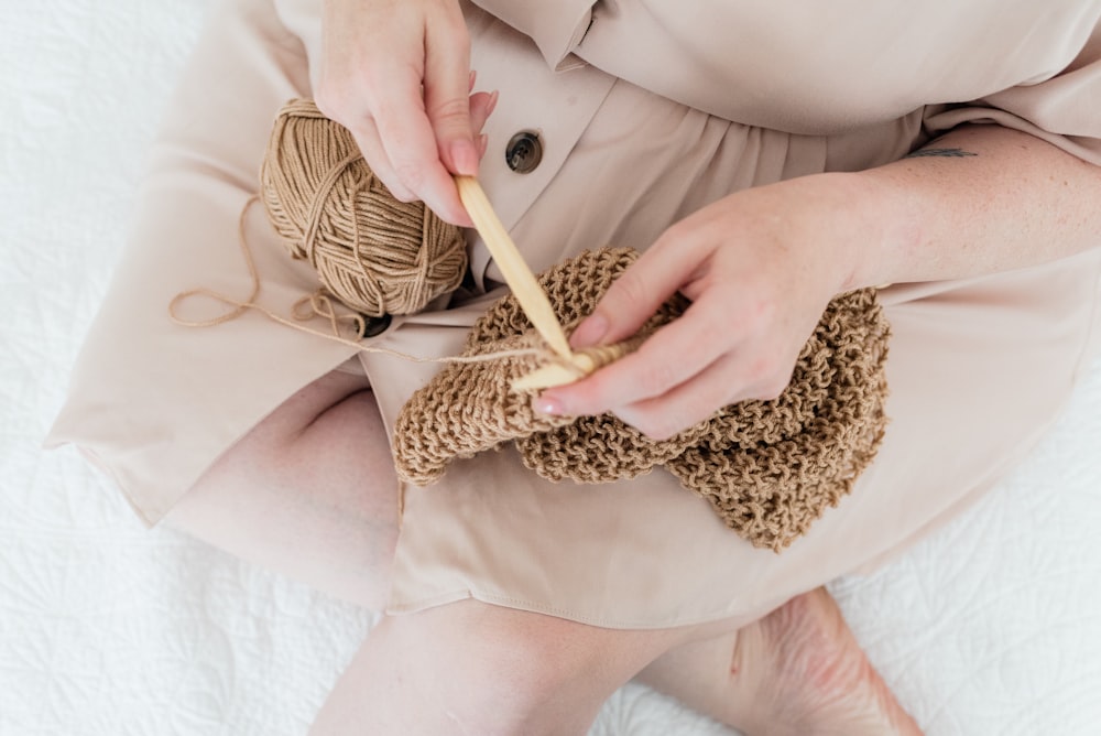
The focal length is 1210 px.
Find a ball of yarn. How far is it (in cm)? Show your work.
Location: (352, 220)
Edge pixels: (271, 134), (432, 298)
Span in pixels = sqrt((432 - 271)^2 + (298 - 134)^2) = 230 px
True span: about 10.0 cm
Depth = focal length * true span / span in pixels = 1210 * 10.0 / 230 = 52.6 cm
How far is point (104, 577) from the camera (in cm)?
65.5
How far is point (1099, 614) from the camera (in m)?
0.655
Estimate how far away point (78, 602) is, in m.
0.649
